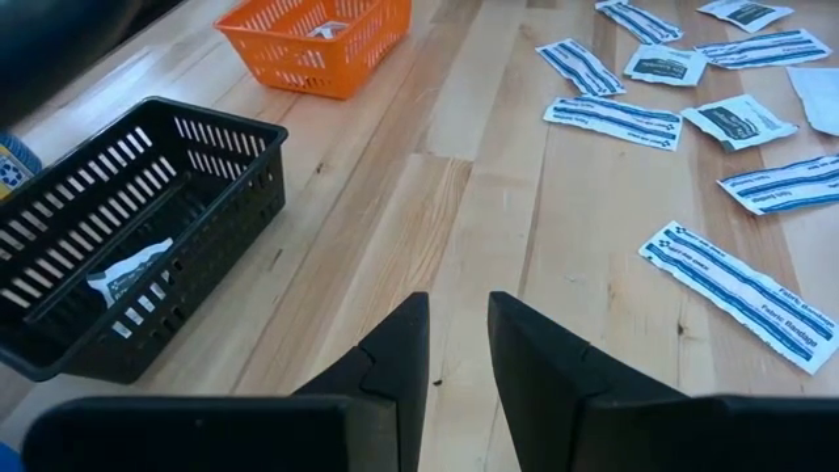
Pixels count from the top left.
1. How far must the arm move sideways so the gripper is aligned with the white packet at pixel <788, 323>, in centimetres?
right 16.4 centimetres
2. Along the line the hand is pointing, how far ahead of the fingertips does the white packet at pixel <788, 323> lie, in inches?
3.1 inches
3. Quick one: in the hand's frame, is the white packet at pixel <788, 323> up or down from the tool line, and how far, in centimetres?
down 5.0 centimetres
